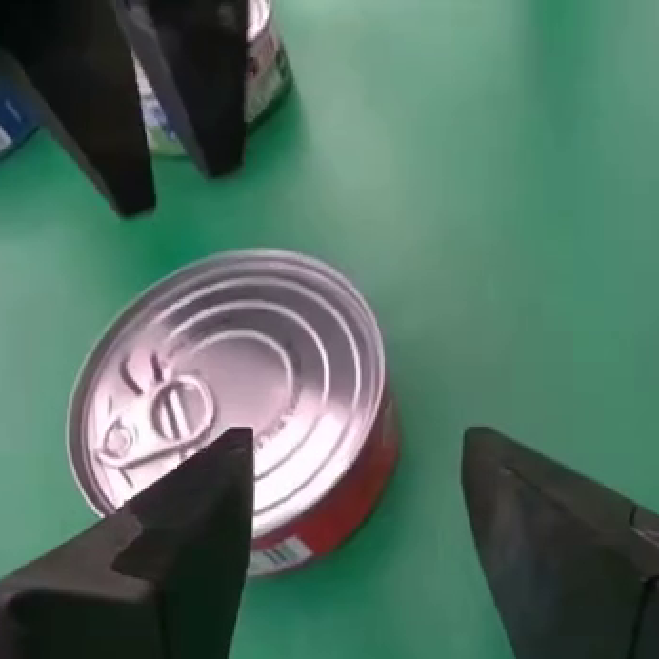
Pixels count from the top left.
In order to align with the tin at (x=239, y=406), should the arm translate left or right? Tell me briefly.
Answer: Left, I think.
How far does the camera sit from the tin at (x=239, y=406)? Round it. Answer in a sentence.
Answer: The camera is 6 in from the tin at (x=239, y=406).
